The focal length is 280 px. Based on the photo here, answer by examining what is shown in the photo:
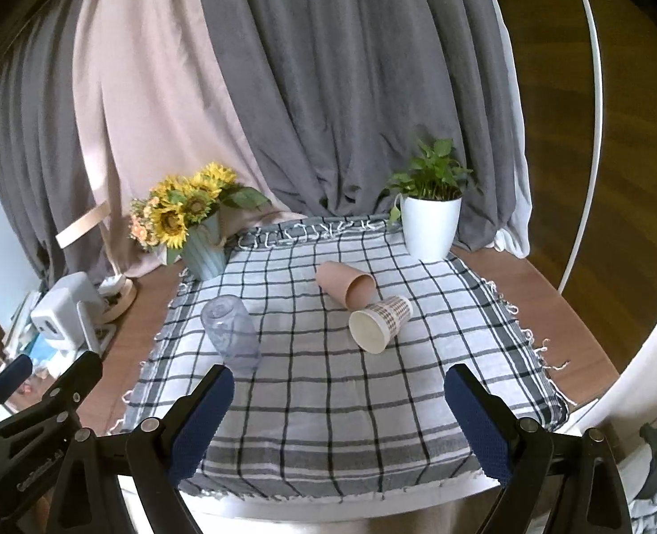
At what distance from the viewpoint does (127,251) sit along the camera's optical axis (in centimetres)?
74.3

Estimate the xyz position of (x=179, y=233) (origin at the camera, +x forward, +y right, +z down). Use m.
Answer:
(0.505, -0.308, -0.074)

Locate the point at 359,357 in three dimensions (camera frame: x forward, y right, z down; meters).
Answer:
(0.411, 0.049, 0.141)

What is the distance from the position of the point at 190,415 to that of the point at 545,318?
23.00 inches

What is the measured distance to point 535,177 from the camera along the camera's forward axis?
49.5 cm

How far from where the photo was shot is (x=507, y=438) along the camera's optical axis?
0.055m

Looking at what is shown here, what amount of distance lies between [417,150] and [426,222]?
208 millimetres

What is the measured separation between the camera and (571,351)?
33.3cm

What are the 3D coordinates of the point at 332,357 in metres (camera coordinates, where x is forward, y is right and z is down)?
(0.419, 0.006, 0.143)

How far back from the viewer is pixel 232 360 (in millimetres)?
396

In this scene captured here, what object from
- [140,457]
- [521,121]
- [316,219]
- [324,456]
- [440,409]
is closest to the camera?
[140,457]

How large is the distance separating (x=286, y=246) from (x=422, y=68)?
22.63 inches

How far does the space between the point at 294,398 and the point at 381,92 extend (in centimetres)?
68.5

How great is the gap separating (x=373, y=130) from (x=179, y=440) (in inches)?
26.12

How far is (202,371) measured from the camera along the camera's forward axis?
1.365 ft

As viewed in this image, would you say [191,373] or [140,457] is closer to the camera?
[140,457]

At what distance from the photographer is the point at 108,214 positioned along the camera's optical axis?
2.102 feet

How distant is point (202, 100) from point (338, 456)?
768mm

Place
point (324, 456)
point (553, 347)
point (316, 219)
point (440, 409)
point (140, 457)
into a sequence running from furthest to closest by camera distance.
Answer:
point (316, 219) > point (553, 347) > point (440, 409) > point (324, 456) > point (140, 457)

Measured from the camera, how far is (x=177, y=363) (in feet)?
1.422

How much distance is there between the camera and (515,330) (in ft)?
1.298

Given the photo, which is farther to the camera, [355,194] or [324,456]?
[355,194]

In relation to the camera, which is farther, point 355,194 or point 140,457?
point 355,194
